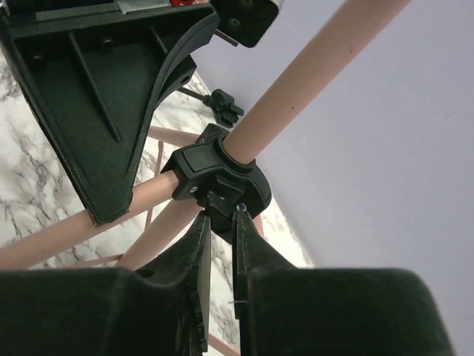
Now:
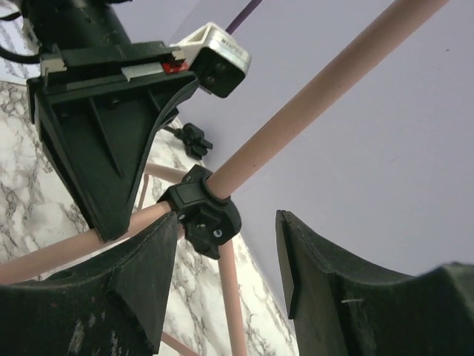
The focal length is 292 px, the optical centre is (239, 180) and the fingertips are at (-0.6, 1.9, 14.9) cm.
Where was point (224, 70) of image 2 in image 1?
[252, 6]
